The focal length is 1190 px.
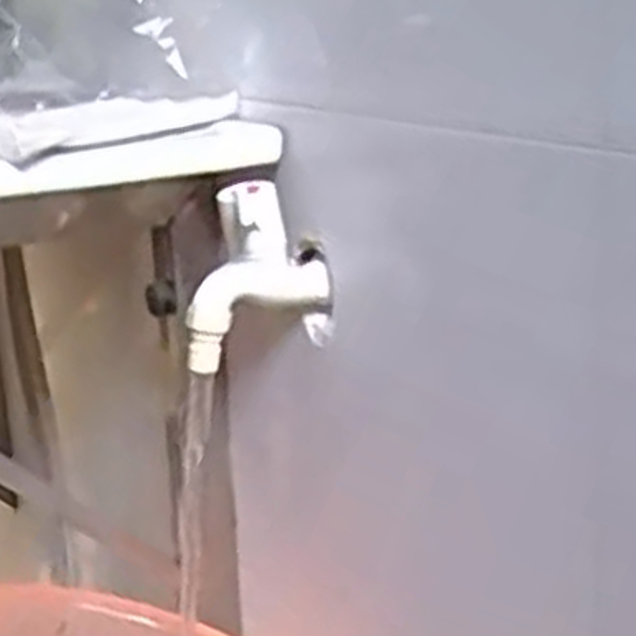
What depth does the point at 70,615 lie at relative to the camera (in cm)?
72.7

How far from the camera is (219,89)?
64.8 cm

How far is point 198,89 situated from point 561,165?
262 mm

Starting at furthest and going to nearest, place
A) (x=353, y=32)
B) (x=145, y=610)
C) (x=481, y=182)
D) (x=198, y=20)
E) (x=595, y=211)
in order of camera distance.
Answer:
(x=145, y=610), (x=198, y=20), (x=353, y=32), (x=481, y=182), (x=595, y=211)

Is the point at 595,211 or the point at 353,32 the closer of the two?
the point at 595,211

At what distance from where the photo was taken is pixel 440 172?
1.792ft

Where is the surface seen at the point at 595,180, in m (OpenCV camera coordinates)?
(0.107, -0.053, 0.452)

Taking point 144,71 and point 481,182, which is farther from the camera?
point 144,71

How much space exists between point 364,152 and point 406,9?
83mm

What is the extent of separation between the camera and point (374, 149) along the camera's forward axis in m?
0.583

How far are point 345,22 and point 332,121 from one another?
0.164 ft

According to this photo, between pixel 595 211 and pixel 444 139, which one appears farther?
pixel 444 139

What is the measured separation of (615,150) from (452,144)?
0.361ft

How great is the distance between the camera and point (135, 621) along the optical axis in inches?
28.58

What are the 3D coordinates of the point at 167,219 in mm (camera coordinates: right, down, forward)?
(-87, -57, 683)

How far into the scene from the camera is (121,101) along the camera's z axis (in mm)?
677

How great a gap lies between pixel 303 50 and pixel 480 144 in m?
0.173

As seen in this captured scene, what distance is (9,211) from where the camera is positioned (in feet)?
2.003

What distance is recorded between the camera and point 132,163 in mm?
569

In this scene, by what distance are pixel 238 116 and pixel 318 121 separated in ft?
0.195

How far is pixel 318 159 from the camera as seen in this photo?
0.626 m

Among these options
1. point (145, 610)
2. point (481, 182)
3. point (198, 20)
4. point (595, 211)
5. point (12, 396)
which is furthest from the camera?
point (12, 396)

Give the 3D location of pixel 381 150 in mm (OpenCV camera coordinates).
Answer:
(31, -82, 578)
